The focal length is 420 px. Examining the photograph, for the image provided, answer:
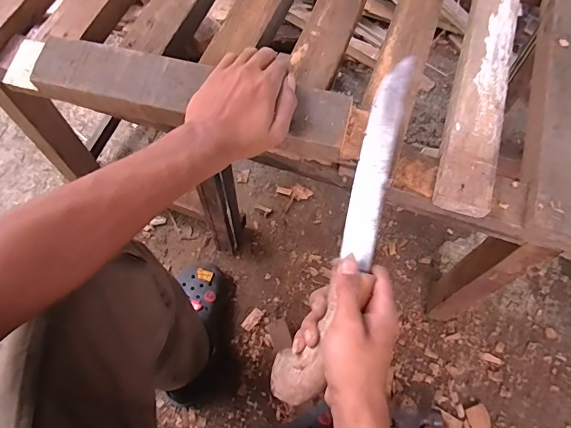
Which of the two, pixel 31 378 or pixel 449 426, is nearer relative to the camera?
pixel 31 378

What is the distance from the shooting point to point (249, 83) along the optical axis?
389 mm

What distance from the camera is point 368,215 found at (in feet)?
1.33

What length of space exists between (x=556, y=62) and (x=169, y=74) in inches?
18.62

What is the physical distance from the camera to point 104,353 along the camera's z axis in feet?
1.12

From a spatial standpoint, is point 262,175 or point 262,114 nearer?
point 262,114

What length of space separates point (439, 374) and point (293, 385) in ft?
1.67

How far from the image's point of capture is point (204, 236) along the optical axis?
0.90 m

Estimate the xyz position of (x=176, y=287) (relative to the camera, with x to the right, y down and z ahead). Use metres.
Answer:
(-0.141, 0.095, 0.538)

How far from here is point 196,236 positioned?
89.7 centimetres

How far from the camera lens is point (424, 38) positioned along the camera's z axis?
0.53m

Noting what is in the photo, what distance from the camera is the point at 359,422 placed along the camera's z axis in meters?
0.32

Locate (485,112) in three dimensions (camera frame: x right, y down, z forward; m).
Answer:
(0.234, -0.119, 0.488)

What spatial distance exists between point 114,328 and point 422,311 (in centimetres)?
62.4

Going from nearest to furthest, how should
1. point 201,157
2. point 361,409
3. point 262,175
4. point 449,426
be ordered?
point 361,409, point 201,157, point 449,426, point 262,175

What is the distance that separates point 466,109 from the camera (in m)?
0.49

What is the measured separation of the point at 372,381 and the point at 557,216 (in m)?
0.28

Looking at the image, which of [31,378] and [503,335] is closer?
[31,378]

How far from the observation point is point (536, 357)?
782 mm

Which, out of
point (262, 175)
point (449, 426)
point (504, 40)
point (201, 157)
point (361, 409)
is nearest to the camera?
point (361, 409)

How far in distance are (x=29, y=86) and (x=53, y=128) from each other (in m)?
0.21

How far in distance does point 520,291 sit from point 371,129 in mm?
596

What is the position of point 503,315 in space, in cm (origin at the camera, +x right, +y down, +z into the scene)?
(42.3, 19.8, 81.1)
